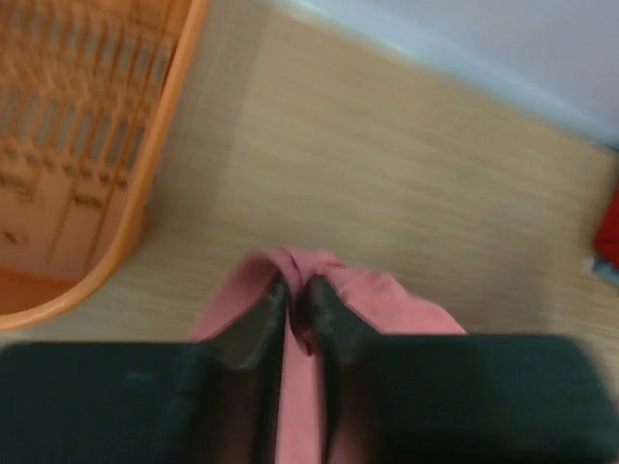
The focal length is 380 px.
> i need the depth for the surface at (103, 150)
0.356 meters
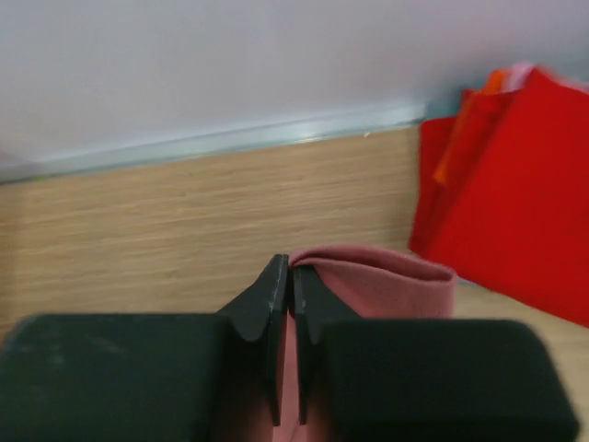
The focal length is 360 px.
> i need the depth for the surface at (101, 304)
0.509 meters
